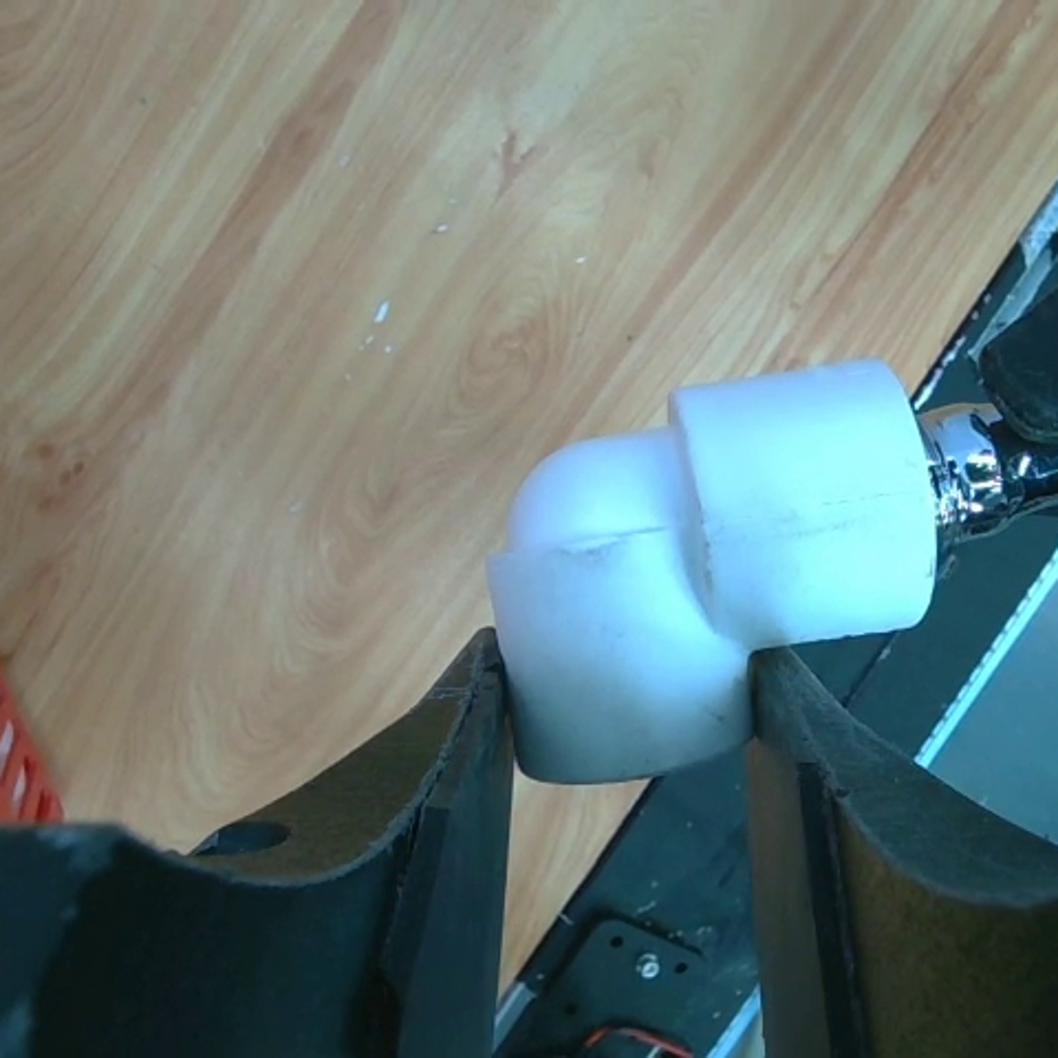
Give your best guess for how wide the white fitting is. Answer in a sentence. -> The physical width of the white fitting comes out to 57 mm.
How far off is the white fitting from whoever took this picture? Answer in a sentence. -> The white fitting has a depth from the camera of 114 mm.
